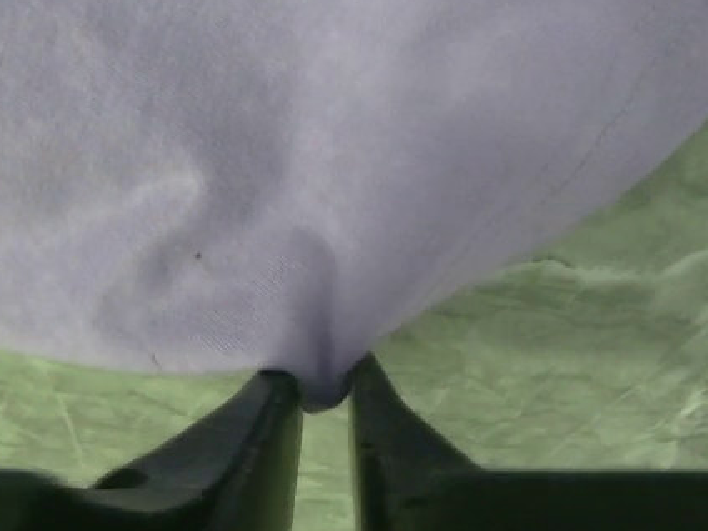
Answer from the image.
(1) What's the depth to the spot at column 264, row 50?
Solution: It's 11.7 cm away.
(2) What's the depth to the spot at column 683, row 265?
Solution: It's 14.0 cm away.
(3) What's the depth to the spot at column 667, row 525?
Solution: It's 3.2 cm away.
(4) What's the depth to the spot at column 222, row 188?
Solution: It's 13.1 cm away.
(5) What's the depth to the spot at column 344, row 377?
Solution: It's 15.8 cm away.
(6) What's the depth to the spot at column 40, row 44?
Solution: It's 11.7 cm away.
